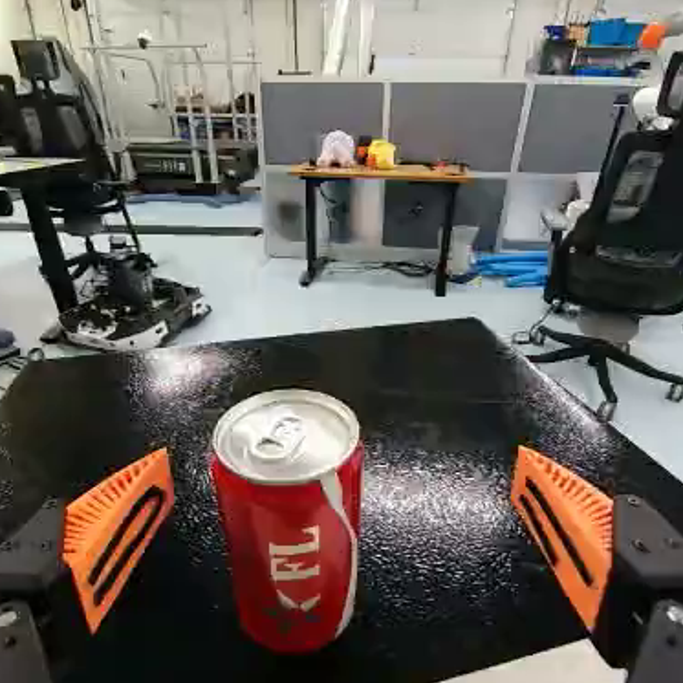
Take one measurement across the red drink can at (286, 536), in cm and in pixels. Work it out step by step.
Actual size ≈ 11.3 cm
Edge pixels: (286, 390), (286, 652)
Size in the image = 652 - 390 = 262 px
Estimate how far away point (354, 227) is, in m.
3.136
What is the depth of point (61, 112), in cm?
211.6
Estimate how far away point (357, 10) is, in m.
3.050
